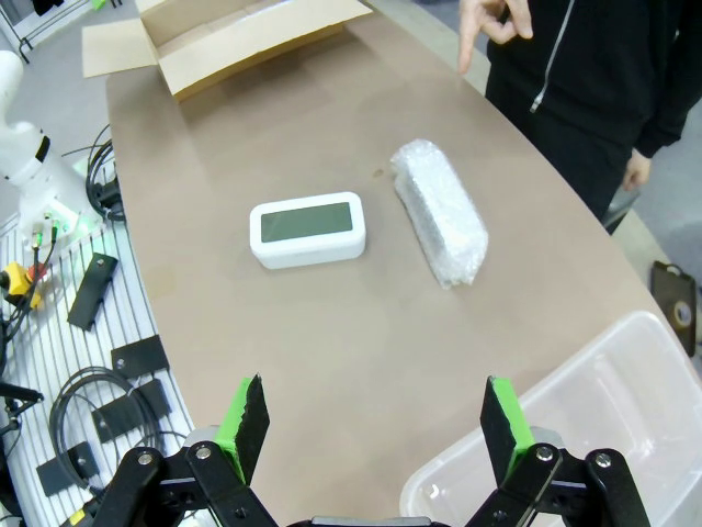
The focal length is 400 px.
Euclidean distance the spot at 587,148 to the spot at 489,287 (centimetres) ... 33
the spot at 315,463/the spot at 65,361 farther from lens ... spot at 65,361
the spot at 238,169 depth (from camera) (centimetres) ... 52
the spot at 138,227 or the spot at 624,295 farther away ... spot at 138,227
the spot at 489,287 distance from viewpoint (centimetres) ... 41
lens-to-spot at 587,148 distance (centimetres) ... 52
